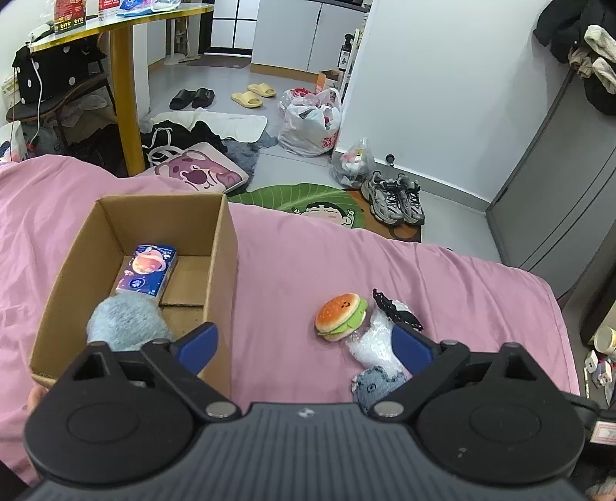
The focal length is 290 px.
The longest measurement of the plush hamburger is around 6.1 cm.
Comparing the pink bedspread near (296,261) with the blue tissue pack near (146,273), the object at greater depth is the pink bedspread.
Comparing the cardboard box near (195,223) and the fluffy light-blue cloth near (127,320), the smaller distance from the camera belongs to the fluffy light-blue cloth.
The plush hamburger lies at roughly 28.1 cm from the camera.
